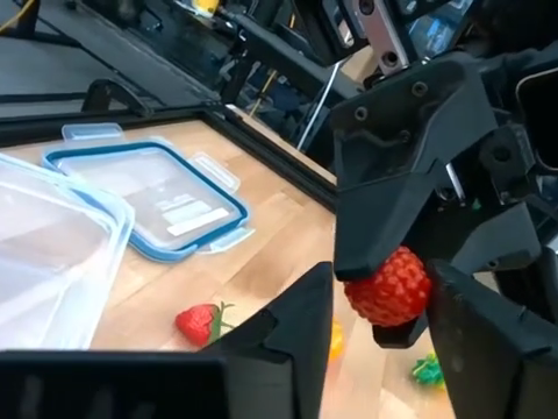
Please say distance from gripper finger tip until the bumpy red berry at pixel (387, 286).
0.013 m
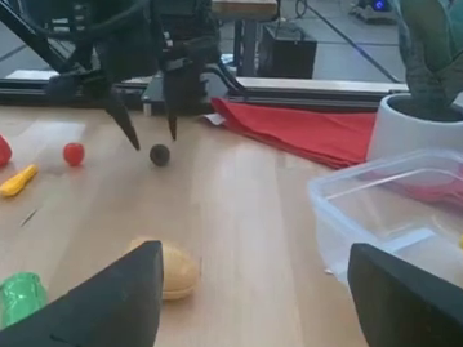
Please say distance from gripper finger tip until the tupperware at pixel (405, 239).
0.312 m
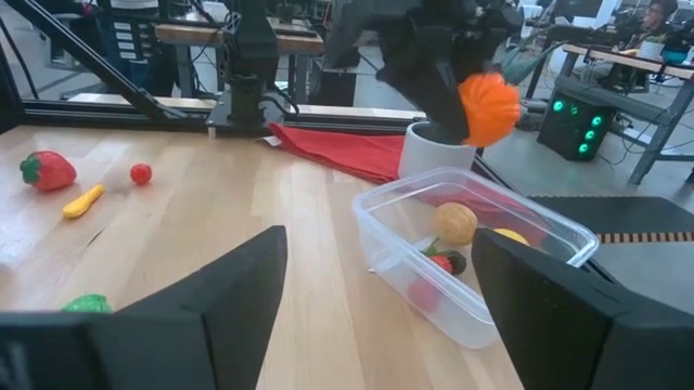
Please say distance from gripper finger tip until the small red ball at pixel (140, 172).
0.417 m
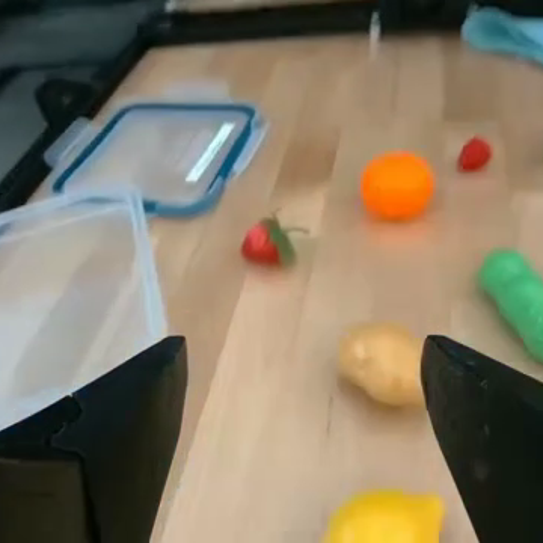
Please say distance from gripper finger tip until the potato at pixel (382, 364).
0.159 m
